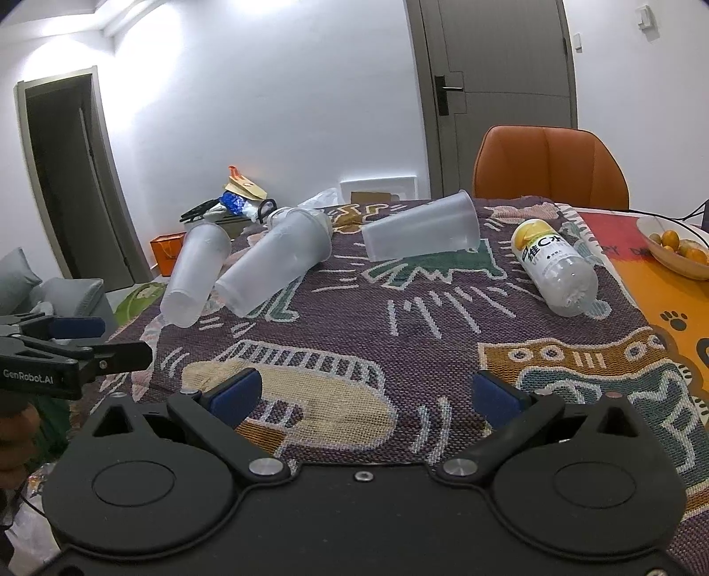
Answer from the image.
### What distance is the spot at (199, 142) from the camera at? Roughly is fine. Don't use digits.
one hundred ninety-two centimetres

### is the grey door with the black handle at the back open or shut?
it's shut

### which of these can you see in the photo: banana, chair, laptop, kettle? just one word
chair

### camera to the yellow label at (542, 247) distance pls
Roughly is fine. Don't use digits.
thirty-one centimetres

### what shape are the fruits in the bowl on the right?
they're round, like little balls.

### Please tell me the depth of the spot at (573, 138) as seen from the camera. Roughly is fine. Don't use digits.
seventy-three centimetres

